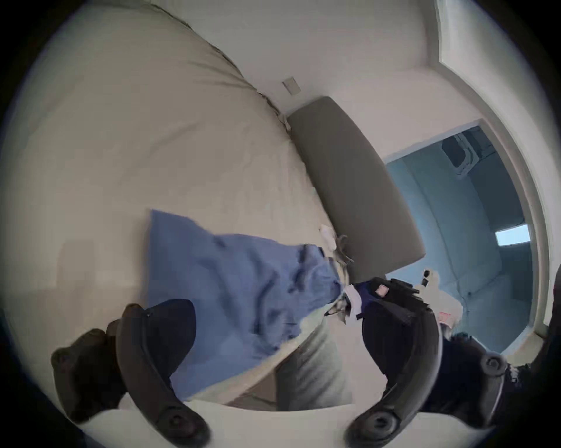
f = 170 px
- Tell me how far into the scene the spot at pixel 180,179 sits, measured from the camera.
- 19.2 centimeters
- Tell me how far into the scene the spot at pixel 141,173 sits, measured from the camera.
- 14.1 centimeters
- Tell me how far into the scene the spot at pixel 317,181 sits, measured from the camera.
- 109.1 centimeters
